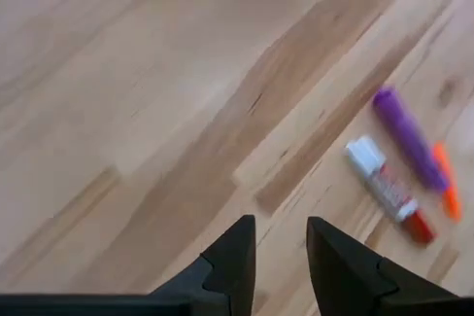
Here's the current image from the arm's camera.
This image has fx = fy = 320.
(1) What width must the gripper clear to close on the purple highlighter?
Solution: roughly 2.0 cm
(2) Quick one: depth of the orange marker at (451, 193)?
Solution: I'd estimate 31.8 cm.
